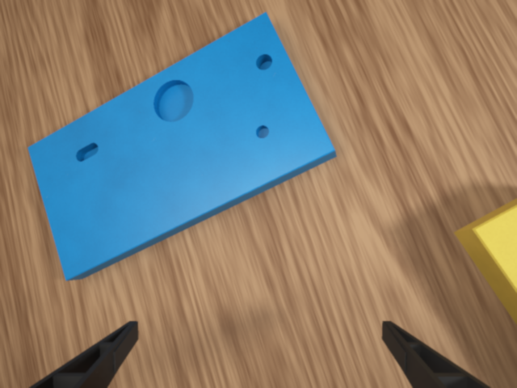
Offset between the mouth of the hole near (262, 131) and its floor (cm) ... 0.6
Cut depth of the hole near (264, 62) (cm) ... 0.9
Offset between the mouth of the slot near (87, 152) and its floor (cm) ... 0.8
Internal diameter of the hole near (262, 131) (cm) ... 0.8
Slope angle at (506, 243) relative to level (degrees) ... 0
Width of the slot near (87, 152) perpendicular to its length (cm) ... 0.8
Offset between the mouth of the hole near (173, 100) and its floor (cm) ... 0.7
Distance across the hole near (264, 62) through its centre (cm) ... 1.0
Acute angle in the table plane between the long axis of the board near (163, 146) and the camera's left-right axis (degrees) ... 24
